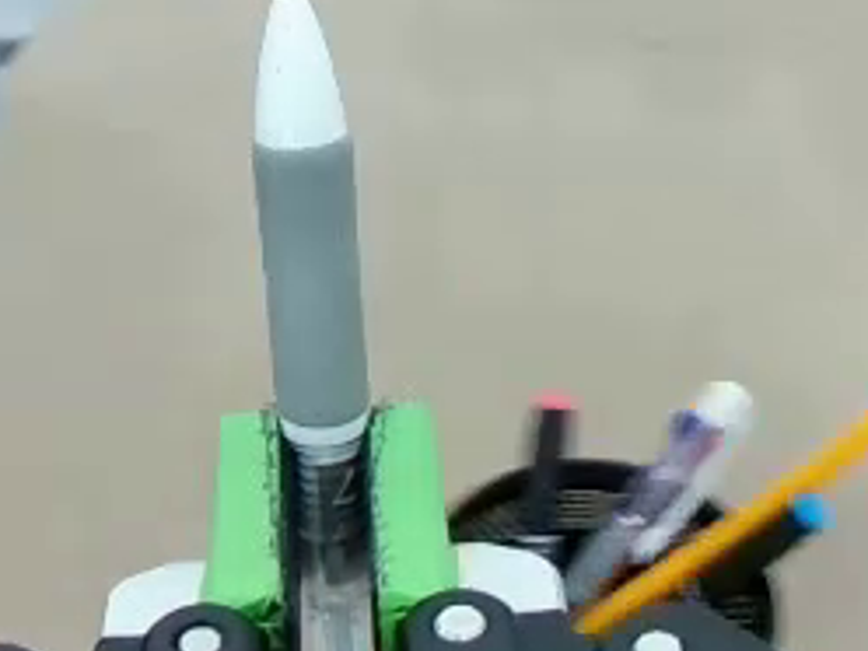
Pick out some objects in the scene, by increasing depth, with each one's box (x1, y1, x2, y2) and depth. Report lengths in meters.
white and purple pen: [564, 382, 752, 609]; 0.275 m
black marker with red cap: [514, 392, 574, 560]; 0.287 m

